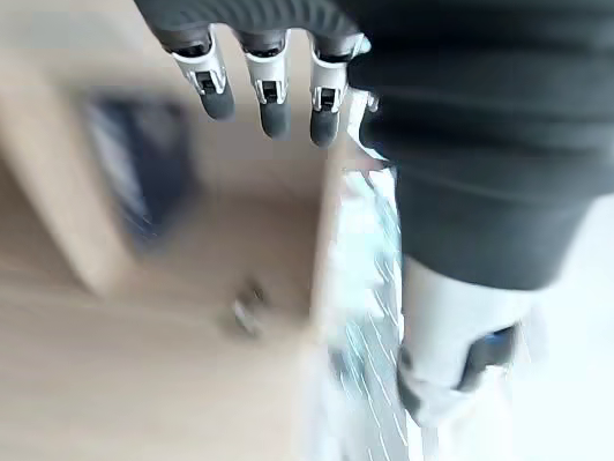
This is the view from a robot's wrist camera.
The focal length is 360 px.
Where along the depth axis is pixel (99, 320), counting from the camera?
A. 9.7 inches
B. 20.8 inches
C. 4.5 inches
B
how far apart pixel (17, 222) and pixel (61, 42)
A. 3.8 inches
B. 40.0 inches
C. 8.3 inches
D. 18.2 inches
D
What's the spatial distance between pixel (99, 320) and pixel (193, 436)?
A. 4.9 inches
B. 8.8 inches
B
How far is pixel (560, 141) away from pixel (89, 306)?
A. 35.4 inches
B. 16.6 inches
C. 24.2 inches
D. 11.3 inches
C
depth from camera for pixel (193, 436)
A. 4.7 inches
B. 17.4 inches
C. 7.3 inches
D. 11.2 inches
B
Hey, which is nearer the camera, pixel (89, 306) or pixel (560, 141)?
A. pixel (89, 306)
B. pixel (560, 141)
B
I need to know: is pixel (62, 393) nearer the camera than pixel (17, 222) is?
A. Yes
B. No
A
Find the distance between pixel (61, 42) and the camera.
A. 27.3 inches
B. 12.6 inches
B
